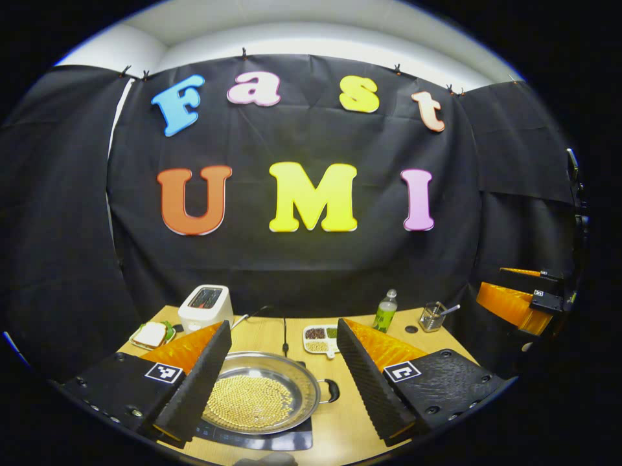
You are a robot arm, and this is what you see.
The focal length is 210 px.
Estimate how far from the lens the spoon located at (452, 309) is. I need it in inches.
20.4 in
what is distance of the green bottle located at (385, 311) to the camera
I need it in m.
0.542 m
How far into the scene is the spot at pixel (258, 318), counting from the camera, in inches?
26.5 in
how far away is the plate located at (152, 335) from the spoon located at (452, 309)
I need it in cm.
93.8 cm
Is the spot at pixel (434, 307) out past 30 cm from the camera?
yes
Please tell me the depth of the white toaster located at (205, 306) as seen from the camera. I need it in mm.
481 mm
